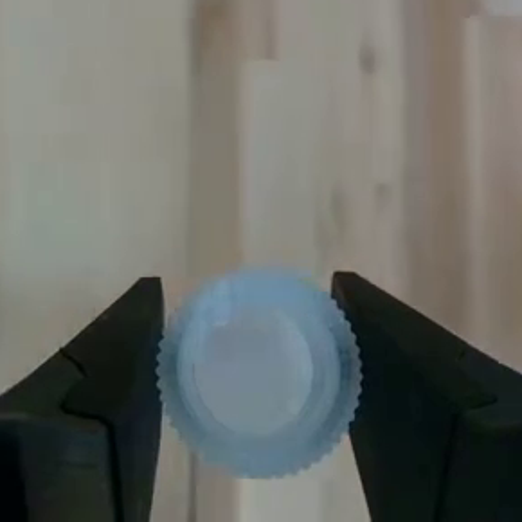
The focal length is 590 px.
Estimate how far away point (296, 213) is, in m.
0.323
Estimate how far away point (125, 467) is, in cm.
7.2
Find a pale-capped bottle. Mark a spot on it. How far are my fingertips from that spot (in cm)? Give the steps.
Where the fingertips would meet: pixel (241, 306), depth ~ 11.0 cm
Pale-capped bottle: pixel (256, 373), depth ~ 8.4 cm
Forward = object depth - fingertip depth = 8.4 - 11.0 = -2.6 cm
Right of the fingertips ~ 0.0 cm
Down from the fingertips ~ 0.5 cm
Straight-line distance = sqrt(forward**2 + right**2 + down**2) = sqrt((-2.6)**2 + 0.0**2 + 0.5**2) = 2.6 cm
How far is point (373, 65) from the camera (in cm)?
33.1
